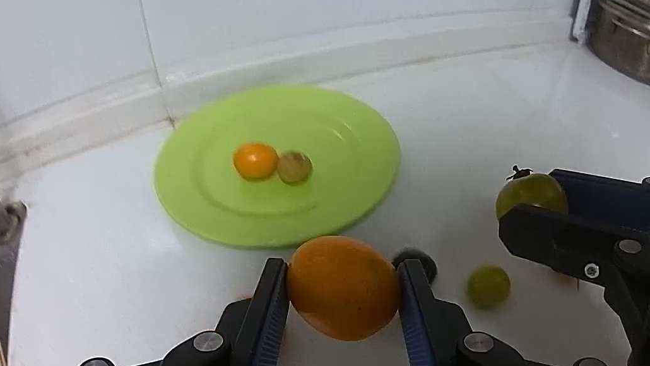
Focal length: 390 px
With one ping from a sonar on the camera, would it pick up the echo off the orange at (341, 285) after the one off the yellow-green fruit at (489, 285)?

no

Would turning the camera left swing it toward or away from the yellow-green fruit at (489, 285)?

away from

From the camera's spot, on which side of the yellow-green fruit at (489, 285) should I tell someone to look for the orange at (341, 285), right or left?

left

